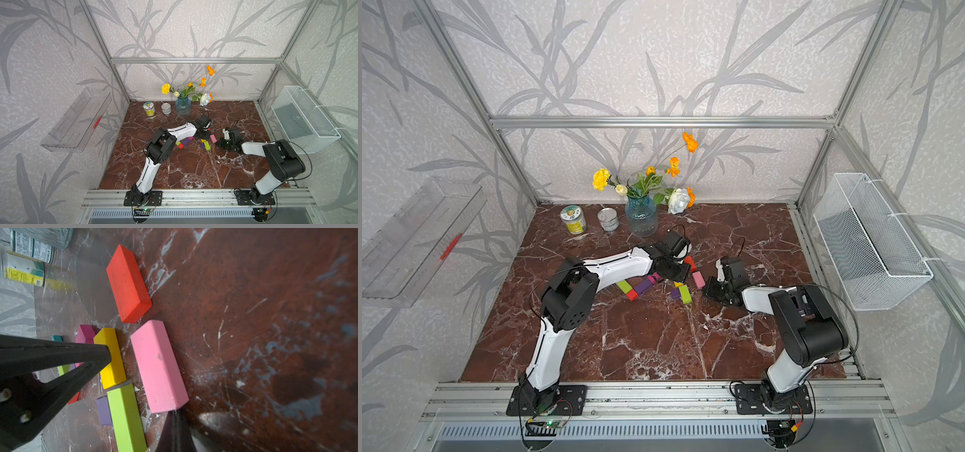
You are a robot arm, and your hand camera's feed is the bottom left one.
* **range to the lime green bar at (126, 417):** 11.6 cm
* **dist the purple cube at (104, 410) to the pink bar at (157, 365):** 10.4 cm
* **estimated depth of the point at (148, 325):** 9.4 cm
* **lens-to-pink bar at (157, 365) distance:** 8.9 cm
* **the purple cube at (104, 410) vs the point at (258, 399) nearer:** The point at (258, 399)
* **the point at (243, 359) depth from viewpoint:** 7.0 cm
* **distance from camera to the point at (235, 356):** 7.3 cm
